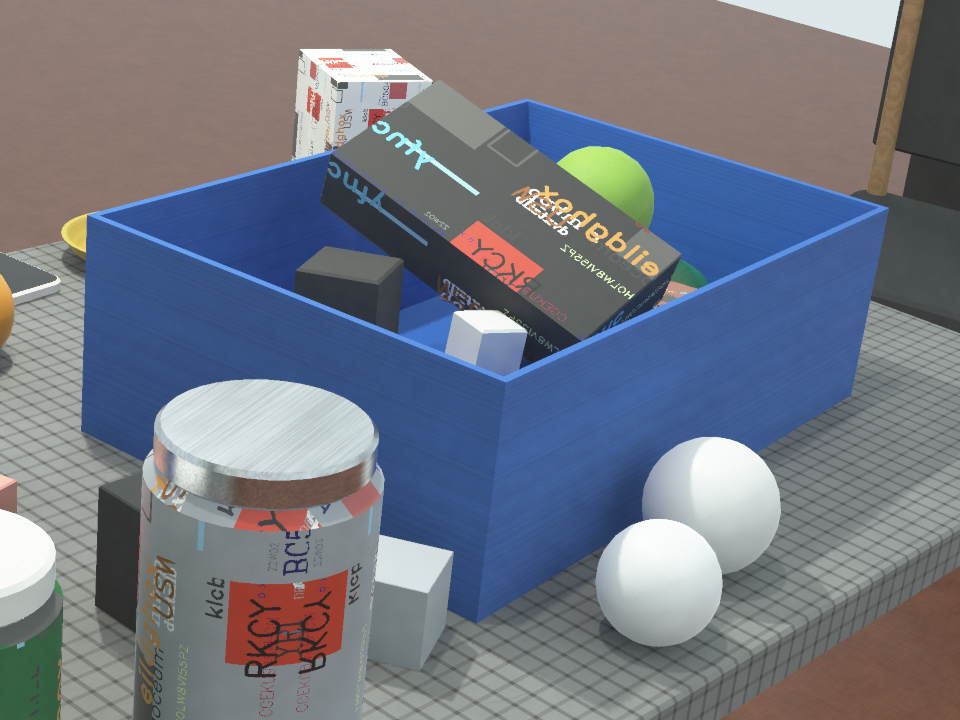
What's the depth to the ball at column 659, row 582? About 0.820 m.
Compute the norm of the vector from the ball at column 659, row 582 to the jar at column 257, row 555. Estimated: 0.232 m.
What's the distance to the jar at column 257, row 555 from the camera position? It's 0.649 m away.
